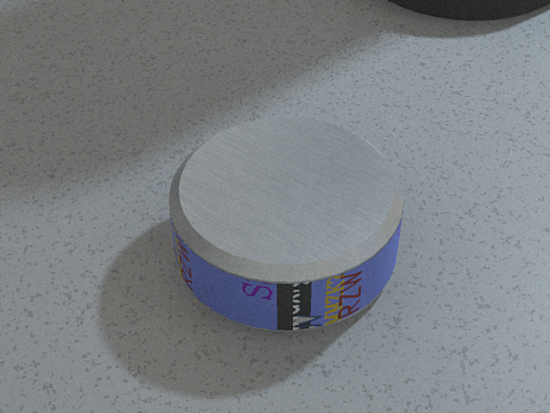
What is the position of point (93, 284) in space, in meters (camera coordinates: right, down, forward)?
(-0.068, 0.029, 0.323)

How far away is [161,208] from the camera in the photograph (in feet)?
1.15

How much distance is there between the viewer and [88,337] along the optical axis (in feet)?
1.00

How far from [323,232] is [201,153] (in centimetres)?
6.0

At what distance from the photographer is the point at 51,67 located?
0.42 meters

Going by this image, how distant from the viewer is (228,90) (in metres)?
0.41

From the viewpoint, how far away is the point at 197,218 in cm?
29.8

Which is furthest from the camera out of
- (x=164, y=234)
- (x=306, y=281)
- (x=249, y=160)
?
(x=164, y=234)

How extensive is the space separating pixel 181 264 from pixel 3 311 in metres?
0.07

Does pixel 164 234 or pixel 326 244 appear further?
pixel 164 234

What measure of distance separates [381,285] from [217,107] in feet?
0.44

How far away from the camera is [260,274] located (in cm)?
28.3

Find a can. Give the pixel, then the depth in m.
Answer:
(286, 223), 0.296 m

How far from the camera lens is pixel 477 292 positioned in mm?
318

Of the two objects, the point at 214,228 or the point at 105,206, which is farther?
the point at 105,206

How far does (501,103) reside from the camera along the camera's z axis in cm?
39.8

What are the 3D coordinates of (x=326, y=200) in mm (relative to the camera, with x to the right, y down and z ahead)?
(18, -2, 303)

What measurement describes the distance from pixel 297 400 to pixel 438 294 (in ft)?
0.23
